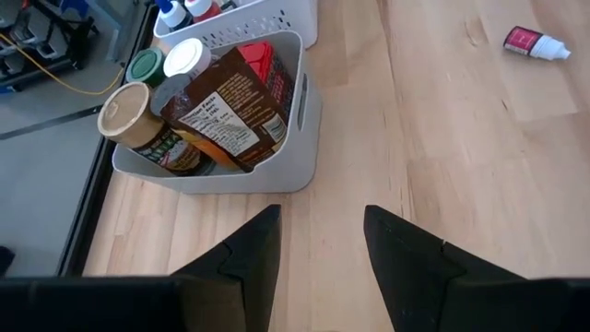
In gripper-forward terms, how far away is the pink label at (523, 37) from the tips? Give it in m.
about 0.189 m
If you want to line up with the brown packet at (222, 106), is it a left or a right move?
left
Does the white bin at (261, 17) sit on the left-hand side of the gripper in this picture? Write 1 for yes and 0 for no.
1
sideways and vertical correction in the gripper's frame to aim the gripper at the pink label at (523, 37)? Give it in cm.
18.8 cm right / 7.5 cm up
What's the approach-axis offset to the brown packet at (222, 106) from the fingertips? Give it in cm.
about 15.1 cm
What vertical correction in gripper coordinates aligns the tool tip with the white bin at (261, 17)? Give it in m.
0.099 m up
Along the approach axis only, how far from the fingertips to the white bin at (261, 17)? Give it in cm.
about 26.2 cm
